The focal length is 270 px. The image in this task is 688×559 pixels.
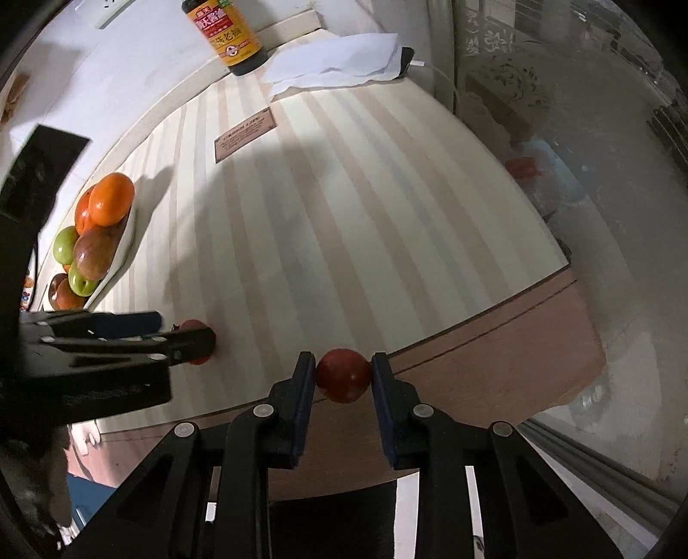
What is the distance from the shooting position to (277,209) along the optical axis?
0.187 metres

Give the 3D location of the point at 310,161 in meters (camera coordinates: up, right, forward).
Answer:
(0.103, -0.025, 0.191)

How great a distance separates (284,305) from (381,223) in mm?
80

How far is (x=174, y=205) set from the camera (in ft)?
0.761

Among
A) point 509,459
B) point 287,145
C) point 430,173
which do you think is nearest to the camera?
point 509,459

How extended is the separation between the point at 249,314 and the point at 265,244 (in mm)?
51

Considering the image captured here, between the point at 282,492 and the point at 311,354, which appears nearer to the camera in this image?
the point at 311,354

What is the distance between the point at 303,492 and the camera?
0.449 ft

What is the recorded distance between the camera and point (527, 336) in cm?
12.4

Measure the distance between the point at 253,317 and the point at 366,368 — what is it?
3.71 inches

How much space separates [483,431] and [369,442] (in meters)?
0.088

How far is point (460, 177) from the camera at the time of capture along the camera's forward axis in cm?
15.5

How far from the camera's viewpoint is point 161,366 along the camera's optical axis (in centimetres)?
8.1

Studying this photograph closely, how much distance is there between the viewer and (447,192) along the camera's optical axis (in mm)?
155

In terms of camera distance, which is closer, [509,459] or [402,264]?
[509,459]

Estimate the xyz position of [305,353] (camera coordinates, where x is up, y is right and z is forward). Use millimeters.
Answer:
(-27, -16, 114)

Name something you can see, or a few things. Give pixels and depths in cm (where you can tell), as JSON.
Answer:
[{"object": "white plate", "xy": [124, 249], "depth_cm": 22.8}, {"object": "reddish mango", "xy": [93, 252]}, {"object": "dark sauce bottle", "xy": [232, 34]}, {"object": "small red fruit", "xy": [344, 375], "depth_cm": 10.7}]

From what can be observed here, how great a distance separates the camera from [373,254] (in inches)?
6.28
